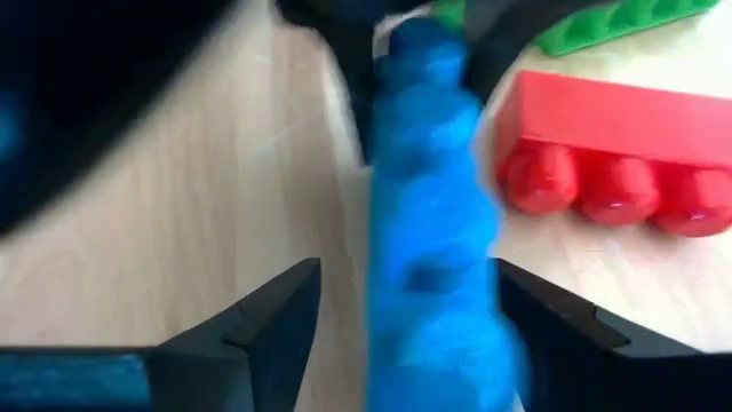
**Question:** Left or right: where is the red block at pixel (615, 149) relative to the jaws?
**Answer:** right

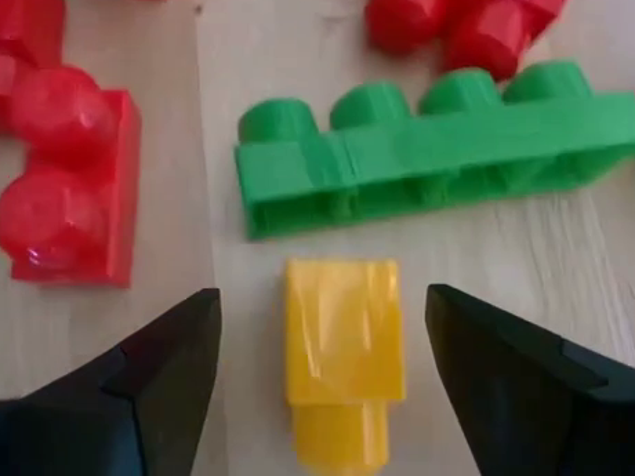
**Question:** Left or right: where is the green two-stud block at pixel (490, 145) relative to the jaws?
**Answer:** right

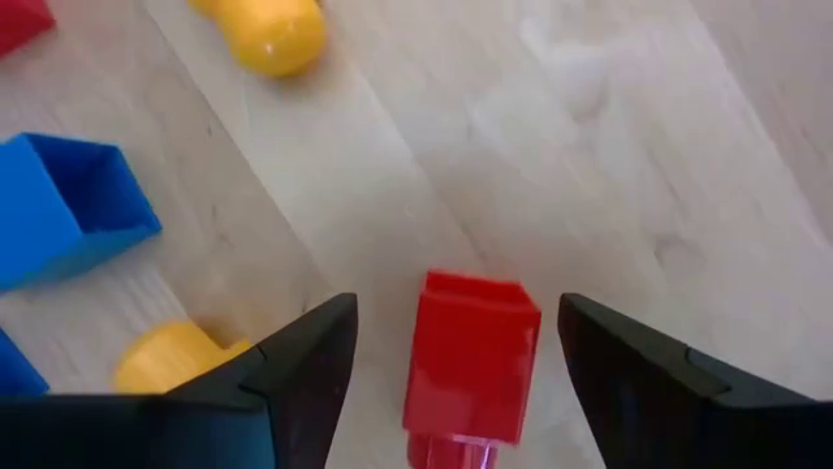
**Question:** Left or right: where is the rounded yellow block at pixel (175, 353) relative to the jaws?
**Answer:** left

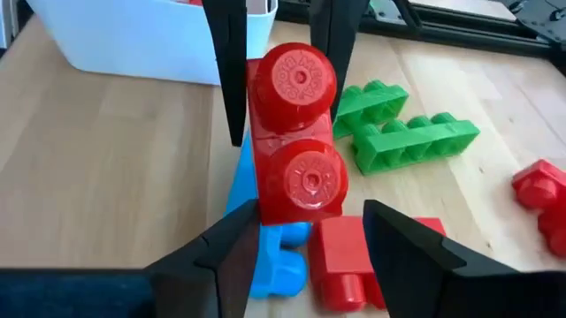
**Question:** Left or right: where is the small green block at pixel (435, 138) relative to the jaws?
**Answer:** right

